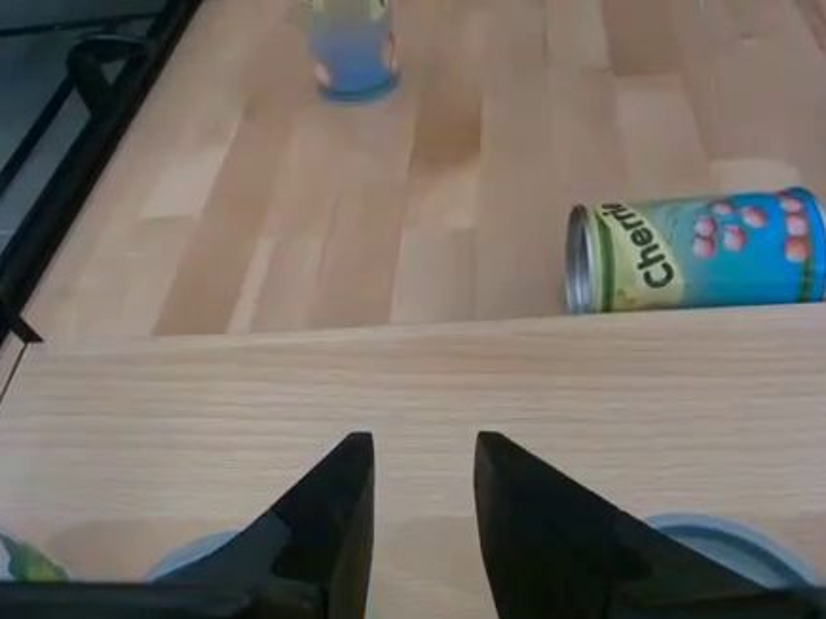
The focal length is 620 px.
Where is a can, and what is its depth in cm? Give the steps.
Location: (732, 249)
Edges: (696, 197), (702, 307)
Size in pixels = sqrt((702 - 696)^2 + (307 - 197)^2) = 110 px
Physical size ≈ 5.0 cm
Distance from the camera = focal length * physical size / size in pixels = 620 * 5.0 / 110 = 28.2 cm
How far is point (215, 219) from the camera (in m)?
0.419
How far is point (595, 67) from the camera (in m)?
0.461
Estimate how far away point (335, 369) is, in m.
0.273
